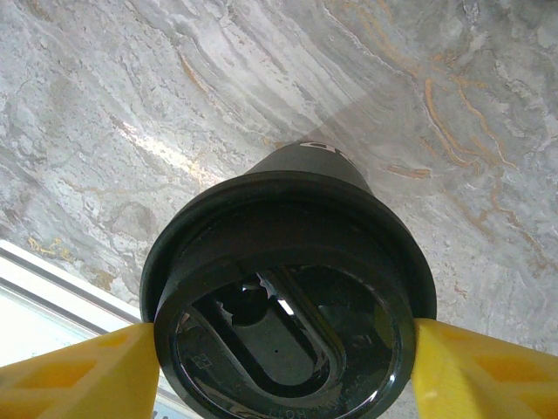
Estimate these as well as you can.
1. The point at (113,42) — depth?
19 centimeters
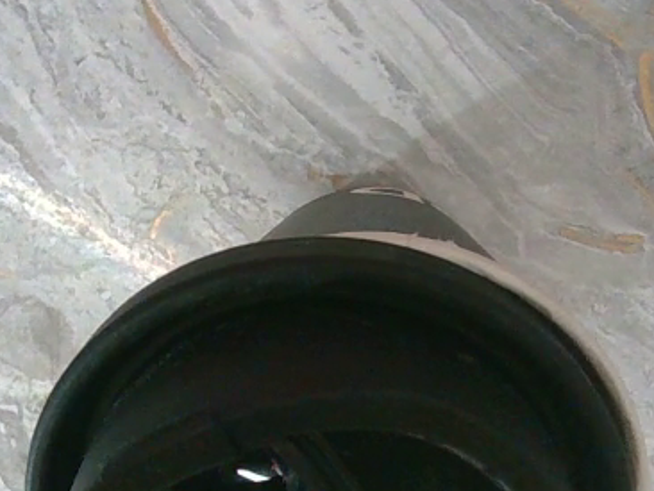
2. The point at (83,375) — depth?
9 centimeters
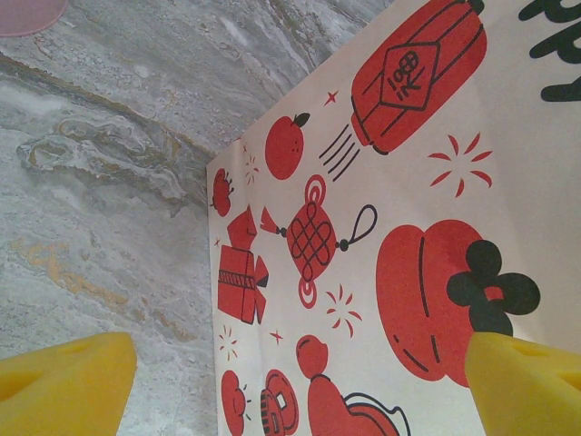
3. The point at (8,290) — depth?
19 centimeters
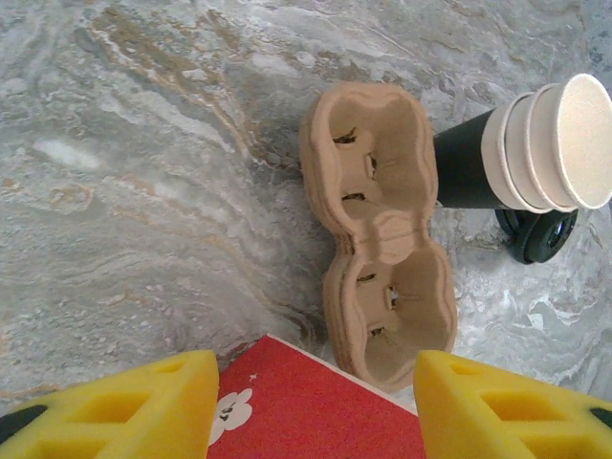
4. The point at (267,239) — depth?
28 centimeters
